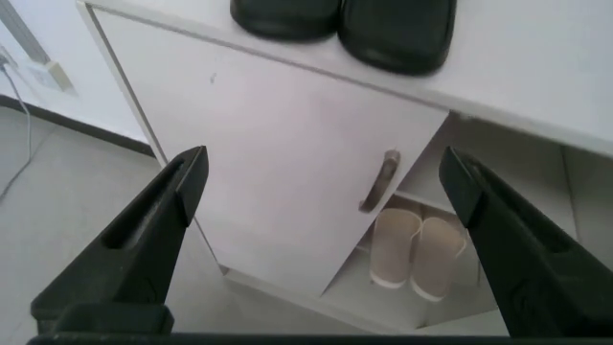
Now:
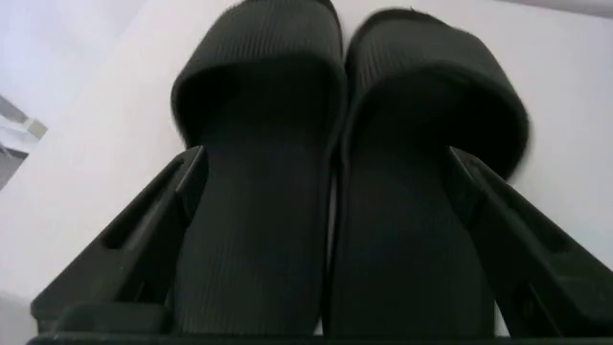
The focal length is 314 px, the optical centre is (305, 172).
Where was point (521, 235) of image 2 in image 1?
on the gripper
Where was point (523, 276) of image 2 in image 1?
on the gripper
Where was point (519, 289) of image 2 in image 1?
on the gripper
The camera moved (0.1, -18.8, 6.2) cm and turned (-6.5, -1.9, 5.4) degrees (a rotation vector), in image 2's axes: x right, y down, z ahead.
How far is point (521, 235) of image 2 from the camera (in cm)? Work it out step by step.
In image 1: it moves with the camera, so can't triangulate
Depth by eye: about 8.3 cm
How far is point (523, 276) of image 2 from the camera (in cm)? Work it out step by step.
In image 1: it moves with the camera, so can't triangulate
Depth by eye: about 8.2 cm
